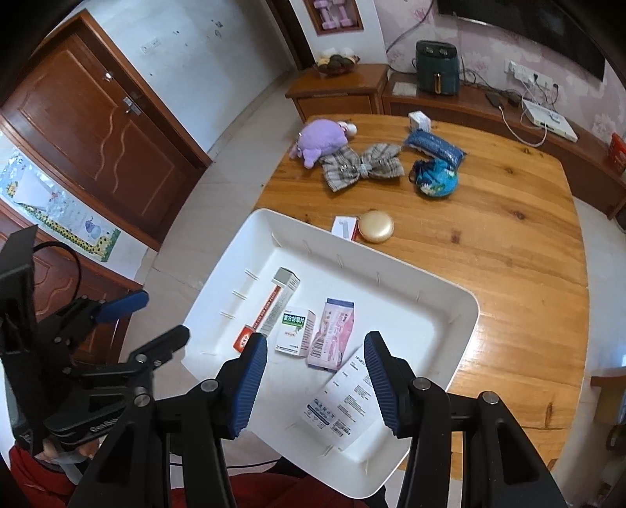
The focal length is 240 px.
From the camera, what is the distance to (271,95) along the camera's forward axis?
6.579ft

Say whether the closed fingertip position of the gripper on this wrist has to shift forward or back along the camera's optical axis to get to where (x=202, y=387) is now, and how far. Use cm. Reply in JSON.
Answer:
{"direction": "back", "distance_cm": 5.6}

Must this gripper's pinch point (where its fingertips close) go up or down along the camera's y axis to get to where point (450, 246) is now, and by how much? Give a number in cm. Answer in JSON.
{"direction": "up", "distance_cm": 7.6}

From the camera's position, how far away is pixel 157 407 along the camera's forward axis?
62mm

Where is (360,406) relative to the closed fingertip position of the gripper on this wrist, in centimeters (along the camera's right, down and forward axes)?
(5.0, 11.8, 11.6)

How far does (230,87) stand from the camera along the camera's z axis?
1.685m

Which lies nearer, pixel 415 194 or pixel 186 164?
pixel 415 194

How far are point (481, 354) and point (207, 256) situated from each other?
141.6 centimetres

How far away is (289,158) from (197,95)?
1847 millimetres

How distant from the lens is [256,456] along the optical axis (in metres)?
0.827

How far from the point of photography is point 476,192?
0.331 m

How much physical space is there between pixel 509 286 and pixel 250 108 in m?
2.546

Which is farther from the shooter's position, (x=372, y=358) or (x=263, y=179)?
(x=263, y=179)

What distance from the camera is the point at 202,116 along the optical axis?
1598 millimetres

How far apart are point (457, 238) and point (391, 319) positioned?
161mm

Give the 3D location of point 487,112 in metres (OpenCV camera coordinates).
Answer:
(0.835, -0.784, 0.747)

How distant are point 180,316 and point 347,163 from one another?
50.00 inches

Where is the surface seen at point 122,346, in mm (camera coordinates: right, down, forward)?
(-1422, 543, 1283)

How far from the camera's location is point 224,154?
5.748ft

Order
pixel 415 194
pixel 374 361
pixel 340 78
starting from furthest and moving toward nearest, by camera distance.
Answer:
pixel 340 78 → pixel 415 194 → pixel 374 361

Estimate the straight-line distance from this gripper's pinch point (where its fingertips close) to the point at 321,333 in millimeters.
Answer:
174

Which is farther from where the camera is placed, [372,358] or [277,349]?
[277,349]

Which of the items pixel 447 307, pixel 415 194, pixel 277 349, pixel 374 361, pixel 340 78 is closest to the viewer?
pixel 374 361

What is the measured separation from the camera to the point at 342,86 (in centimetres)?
93.5

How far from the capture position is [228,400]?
7.1cm

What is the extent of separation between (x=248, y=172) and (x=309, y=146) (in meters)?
1.315

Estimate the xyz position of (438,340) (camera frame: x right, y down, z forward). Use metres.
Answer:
(0.153, 0.085, 0.266)
